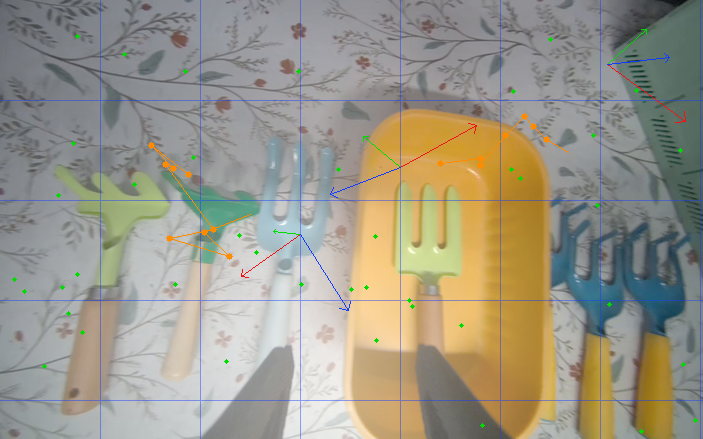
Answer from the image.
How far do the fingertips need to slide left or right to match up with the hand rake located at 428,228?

Right by 7.9 cm.

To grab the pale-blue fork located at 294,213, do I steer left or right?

Left.

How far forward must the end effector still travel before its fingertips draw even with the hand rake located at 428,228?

15.8 cm.

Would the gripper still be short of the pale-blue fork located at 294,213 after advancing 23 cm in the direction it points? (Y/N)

N.

